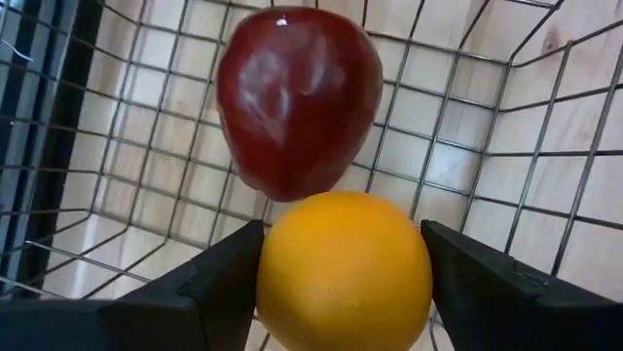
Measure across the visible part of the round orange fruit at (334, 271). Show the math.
Physical size ≈ 4.7 cm
Edges: (258, 271), (431, 271)
Size in pixels = 431 - 258 = 173 px
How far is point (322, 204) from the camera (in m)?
0.09
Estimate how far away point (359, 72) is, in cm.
12.6
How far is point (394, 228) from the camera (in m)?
0.08
